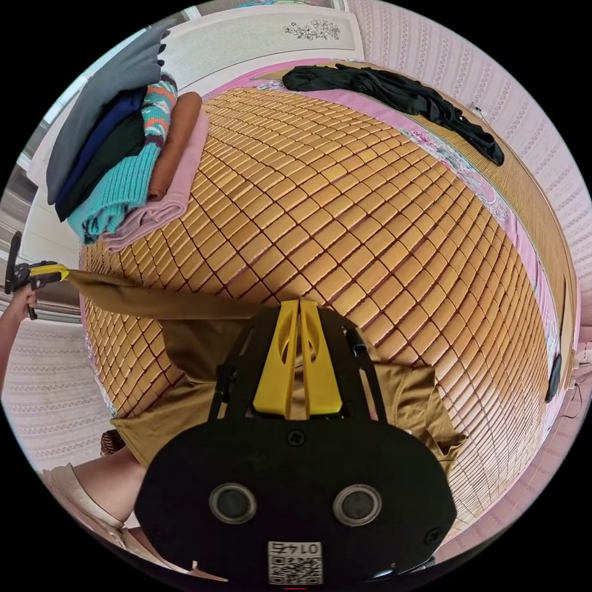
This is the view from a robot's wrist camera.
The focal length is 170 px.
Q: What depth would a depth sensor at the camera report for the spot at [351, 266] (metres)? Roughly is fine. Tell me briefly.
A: Close to 0.26 m.
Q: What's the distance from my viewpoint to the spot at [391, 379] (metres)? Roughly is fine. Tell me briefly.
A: 0.22 m or so.
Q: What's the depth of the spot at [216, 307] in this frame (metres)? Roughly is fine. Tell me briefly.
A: 0.26 m.
